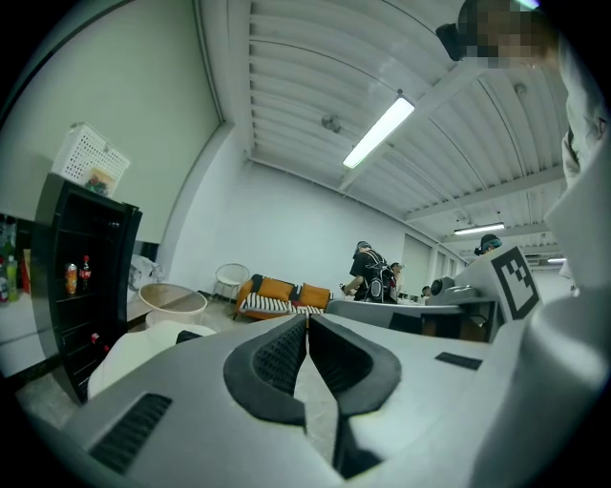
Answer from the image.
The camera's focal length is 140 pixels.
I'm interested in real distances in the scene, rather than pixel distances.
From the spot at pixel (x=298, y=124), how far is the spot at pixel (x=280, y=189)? Approx. 124 cm.
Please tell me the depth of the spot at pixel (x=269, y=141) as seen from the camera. Approx. 222 cm.
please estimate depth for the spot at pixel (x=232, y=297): Approx. 228 cm.
